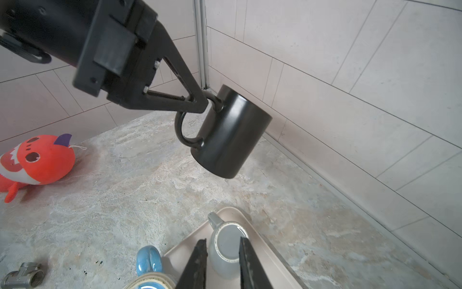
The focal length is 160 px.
If this photo were flipped vertically, which side of the black mug would the glossy handle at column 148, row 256 appear on, right or left?
A. left B. right
Answer: A
Would the glossy handle appear on the left or right if this photo were shown mirrored?
A. right B. left
Answer: A
